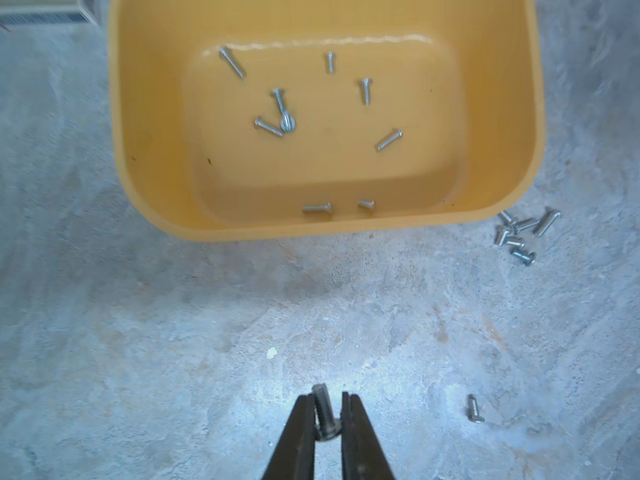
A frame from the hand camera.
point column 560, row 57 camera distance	21.7 centimeters
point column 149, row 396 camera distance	20.4 centimeters
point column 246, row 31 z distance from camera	21.0 centimeters
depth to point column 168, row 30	18.8 centimeters
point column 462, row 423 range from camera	19.9 centimeters
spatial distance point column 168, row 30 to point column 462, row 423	33.8 centimeters
